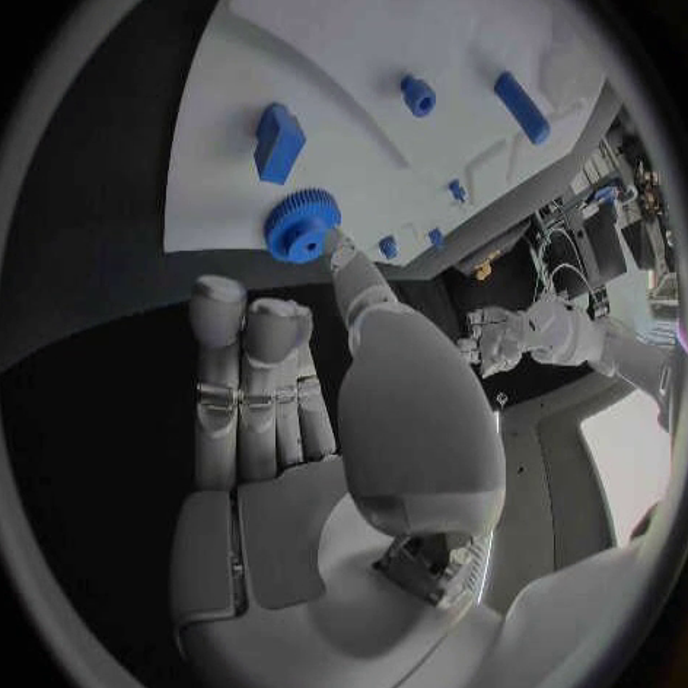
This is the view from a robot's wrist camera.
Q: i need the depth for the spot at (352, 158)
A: 10.7 centimetres.
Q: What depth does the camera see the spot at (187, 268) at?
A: 12.5 centimetres.
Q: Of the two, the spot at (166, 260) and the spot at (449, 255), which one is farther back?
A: The spot at (449, 255).
